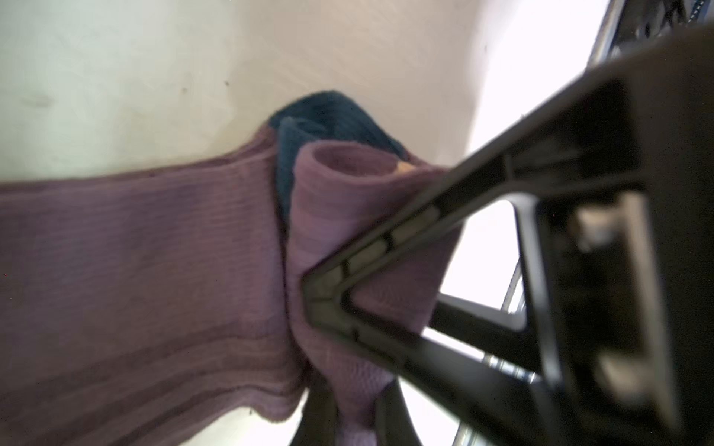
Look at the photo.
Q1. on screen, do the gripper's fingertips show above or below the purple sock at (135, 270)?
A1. Below.

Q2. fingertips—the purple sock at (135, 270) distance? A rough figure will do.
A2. 8 centimeters.

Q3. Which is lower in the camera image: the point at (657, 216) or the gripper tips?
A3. The gripper tips.

